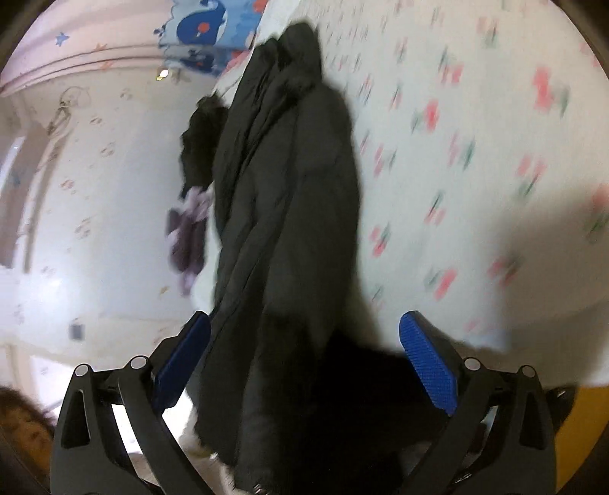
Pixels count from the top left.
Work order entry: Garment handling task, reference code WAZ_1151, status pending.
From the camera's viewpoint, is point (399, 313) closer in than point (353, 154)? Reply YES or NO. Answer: YES
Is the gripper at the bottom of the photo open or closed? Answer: It is open.
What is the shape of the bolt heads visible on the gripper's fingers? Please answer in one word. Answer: Round
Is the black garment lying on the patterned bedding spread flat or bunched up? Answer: The black garment is bunched up lengthwise.
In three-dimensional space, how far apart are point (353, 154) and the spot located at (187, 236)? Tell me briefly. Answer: 77.1 cm or so.
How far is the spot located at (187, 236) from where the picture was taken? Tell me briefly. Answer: Close to 77.5 cm.
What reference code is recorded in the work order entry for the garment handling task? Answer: The recorded reference code is WAZ_1151.
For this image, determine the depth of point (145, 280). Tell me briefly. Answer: Estimated at 98.5 cm.
